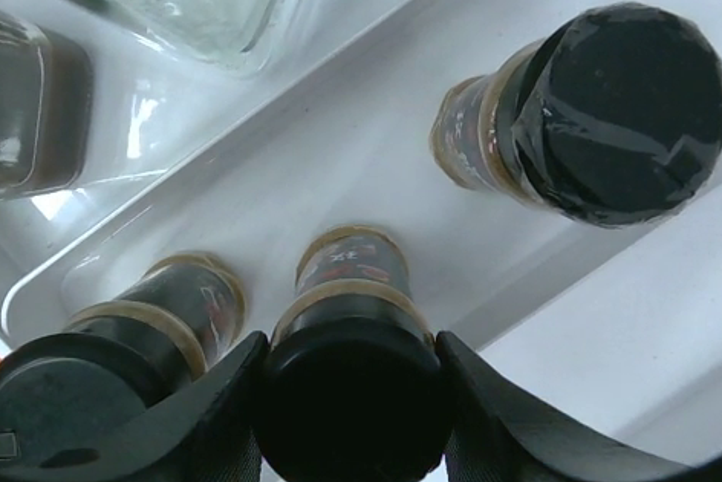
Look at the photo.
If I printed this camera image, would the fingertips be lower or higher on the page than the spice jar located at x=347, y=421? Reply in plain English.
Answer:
In the camera image, the fingertips appear higher than the spice jar located at x=347, y=421.
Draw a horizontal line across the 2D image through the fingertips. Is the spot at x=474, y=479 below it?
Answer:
Yes.
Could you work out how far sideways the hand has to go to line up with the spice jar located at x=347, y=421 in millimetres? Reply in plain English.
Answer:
Probably 1 mm to the left.
